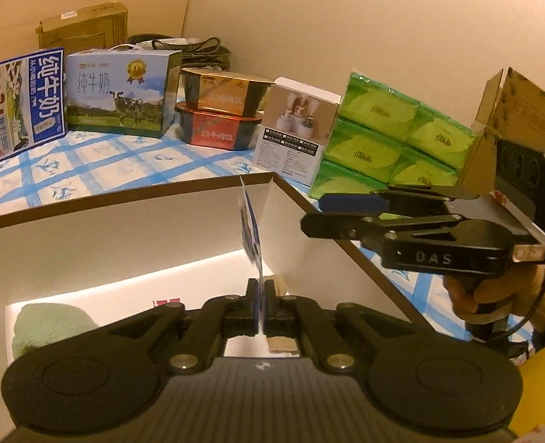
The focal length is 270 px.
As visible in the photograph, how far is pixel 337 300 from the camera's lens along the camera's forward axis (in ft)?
0.826

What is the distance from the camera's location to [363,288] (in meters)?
0.224

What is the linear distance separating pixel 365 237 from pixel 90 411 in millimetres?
163

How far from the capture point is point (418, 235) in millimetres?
135

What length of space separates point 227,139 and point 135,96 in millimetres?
241

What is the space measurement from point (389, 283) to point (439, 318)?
226 millimetres

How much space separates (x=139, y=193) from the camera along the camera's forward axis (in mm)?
214

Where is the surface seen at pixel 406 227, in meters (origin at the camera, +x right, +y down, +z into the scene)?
(0.080, 0.003, 0.145)

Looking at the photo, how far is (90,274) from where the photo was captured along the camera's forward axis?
8.88 inches

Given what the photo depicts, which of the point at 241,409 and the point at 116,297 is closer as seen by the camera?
the point at 241,409

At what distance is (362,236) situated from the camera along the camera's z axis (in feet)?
0.539

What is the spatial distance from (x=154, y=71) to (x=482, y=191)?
2.304ft

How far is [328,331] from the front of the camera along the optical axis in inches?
2.69

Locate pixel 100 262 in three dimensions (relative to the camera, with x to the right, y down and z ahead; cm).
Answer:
(-17.1, 4.2, 22.5)

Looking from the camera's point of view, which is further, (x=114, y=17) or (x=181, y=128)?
(x=114, y=17)

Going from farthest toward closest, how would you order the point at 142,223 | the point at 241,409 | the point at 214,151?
the point at 214,151
the point at 142,223
the point at 241,409

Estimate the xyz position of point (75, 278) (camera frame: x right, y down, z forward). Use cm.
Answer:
(-20.1, 6.0, 21.6)

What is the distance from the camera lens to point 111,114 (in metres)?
0.508

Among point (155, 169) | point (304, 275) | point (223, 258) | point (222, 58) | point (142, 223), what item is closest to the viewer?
point (142, 223)

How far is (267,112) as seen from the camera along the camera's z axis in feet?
1.596

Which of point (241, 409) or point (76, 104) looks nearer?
point (241, 409)

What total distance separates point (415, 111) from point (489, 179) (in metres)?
0.188

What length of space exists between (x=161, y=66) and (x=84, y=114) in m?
0.233
